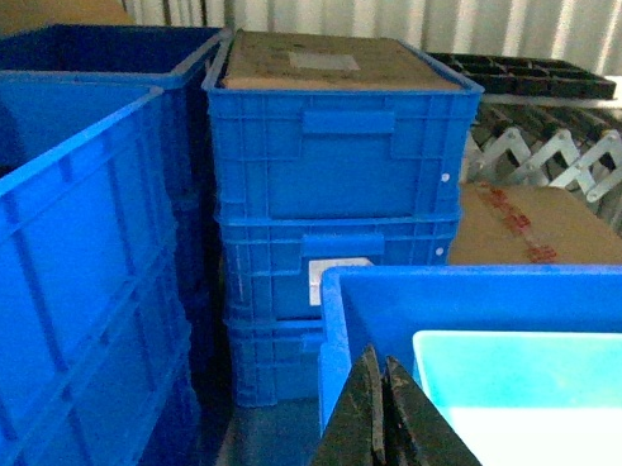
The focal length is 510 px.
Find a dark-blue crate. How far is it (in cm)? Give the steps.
Position in the image: (299, 155)
Opposite edges: (213, 131), (466, 131)
Apparent span = 466 - 213 = 253 px
Real span ≈ 29.6 cm
Distance from the camera = focal length · real span / apparent span = 510 · 29.6 / 253 = 59.7 cm
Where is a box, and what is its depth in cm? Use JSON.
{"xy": [522, 224], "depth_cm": 95.5}
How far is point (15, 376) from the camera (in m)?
0.321
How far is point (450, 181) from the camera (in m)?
0.641
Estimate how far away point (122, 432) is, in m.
0.485
